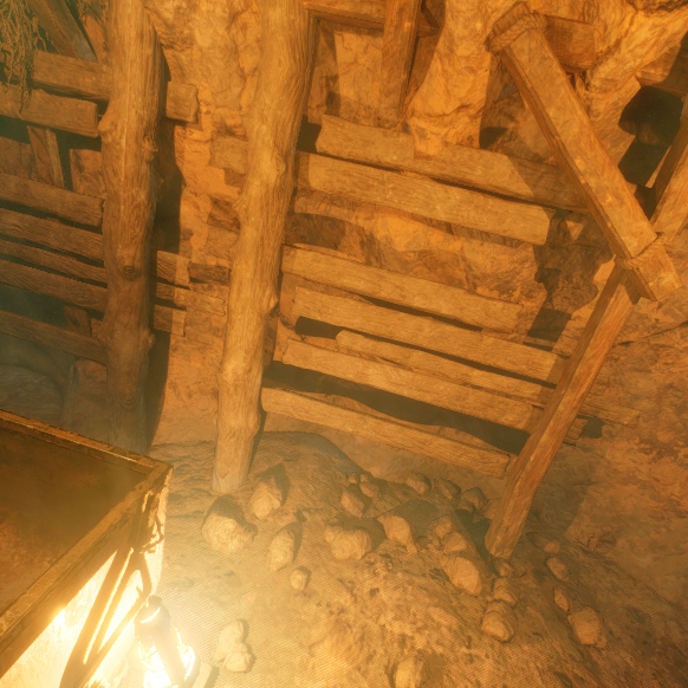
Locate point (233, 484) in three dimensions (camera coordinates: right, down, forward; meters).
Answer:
(-1.07, 1.35, 3.67)

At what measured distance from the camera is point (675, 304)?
3057 millimetres

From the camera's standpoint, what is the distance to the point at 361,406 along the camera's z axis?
4.32 metres

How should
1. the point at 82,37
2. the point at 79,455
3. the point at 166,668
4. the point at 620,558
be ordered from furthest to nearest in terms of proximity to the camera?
the point at 620,558 > the point at 82,37 > the point at 79,455 > the point at 166,668

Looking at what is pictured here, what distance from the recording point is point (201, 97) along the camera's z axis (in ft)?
9.56

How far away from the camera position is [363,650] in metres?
2.57

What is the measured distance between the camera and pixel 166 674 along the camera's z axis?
5.33 ft

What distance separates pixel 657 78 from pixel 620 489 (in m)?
3.43

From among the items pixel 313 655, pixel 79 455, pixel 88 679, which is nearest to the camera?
pixel 88 679

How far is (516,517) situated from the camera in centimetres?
321

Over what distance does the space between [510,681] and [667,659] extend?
1653 mm

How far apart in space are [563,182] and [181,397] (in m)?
4.00

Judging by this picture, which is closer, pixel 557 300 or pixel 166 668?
pixel 166 668

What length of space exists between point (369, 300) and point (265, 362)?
1363mm

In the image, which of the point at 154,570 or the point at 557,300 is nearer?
the point at 154,570

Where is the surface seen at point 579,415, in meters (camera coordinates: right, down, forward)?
(2.33, 0.70, 3.69)

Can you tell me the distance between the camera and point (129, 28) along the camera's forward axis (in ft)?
8.43

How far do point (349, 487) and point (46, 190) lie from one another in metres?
3.99

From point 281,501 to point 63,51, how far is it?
13.7ft

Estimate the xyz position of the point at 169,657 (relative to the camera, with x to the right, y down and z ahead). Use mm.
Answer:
(-705, 1272, 1537)

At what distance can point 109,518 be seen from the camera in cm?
141

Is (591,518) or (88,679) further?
(591,518)

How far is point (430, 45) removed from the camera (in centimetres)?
239
